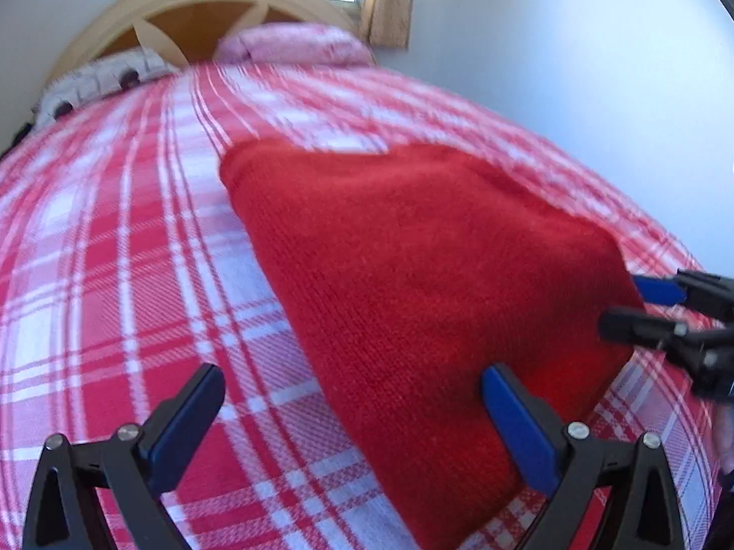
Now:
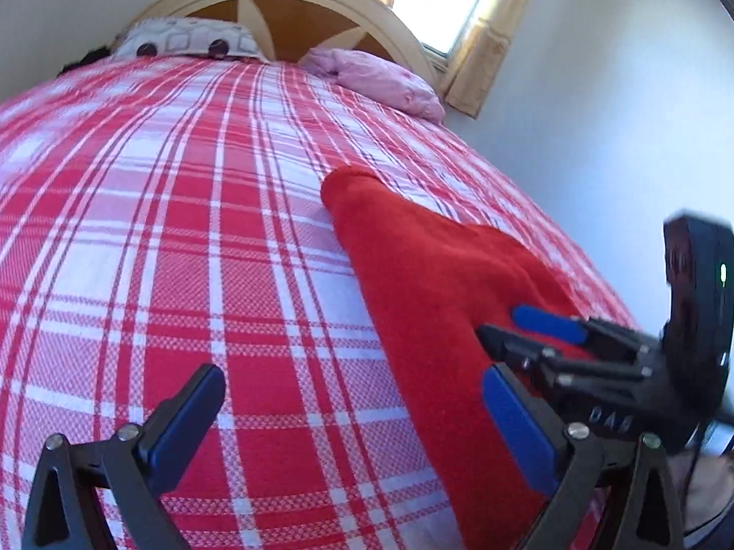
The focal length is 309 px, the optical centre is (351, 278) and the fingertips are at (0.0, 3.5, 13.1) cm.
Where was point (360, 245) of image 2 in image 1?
[250, 213]
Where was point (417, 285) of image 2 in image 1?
[313, 236]
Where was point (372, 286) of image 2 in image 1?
[267, 253]
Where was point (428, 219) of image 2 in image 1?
[321, 158]
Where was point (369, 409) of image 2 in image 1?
[287, 387]
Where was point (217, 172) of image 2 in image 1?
[124, 199]
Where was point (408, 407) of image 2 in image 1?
[318, 379]
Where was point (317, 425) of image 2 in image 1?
[231, 418]
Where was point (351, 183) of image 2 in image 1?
[238, 155]
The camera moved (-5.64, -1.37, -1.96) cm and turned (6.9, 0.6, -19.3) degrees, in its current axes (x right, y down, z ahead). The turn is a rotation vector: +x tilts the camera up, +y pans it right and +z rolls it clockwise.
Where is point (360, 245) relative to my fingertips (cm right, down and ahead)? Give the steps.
In image 1: (250, 213)
Lens distortion: small
Corrected for the turn = (250, 213) rotated by (-6.9, -0.6, 19.3) degrees = (269, 221)
Parallax in x = 269 - 360 = -91 px
Pixels from centre = 269 - 351 = -82 px
Depth = (focal length * move right - pixels from centre * move ahead) / parallax = (309 * (-5.64) - (-82) * (-1.96)) / (-91) = (-1742.76 - 160.72) / (-91) = -1903.48 / (-91) = 20.9 cm
Right of the camera = (x - centre x) * depth / focal length = (360 - 351) * 20.9 / 309 = 0.6 cm
Down from the camera = (y - centre y) * depth / focal length = (245 - 278) * 20.9 / 309 = -2.2 cm
From the fingertips = (right, down, depth) - fingertips = (0.6, -2.2, 20.9) - (0.0, 3.5, 13.1) = (0.6, -5.7, 7.8) cm
If I closed now, would that point be between the fingertips? no
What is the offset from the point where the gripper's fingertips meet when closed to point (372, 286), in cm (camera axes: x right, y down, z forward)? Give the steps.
In image 1: (267, 253)
Lens distortion: small
Corrected for the turn = (267, 253) rotated by (-6.9, -0.6, 19.3) degrees = (271, 263)
Parallax in x = 271 - 372 = -101 px
Pixels from centre = 271 - 351 = -80 px
Depth = (focal length * move right - pixels from centre * move ahead) / parallax = (309 * (-5.64) - (-80) * (-1.96)) / (-101) = (-1742.76 - 156.8) / (-101) = -1899.56 / (-101) = 18.8 cm
Right of the camera = (x - centre x) * depth / focal length = (372 - 351) * 18.8 / 309 = 1.3 cm
Down from the camera = (y - centre y) * depth / focal length = (286 - 278) * 18.8 / 309 = 0.5 cm
From the fingertips = (right, down, depth) - fingertips = (1.3, 0.5, 18.8) - (0.0, 3.5, 13.1) = (1.3, -3.0, 5.7) cm
If I closed now, would that point be between the fingertips? no
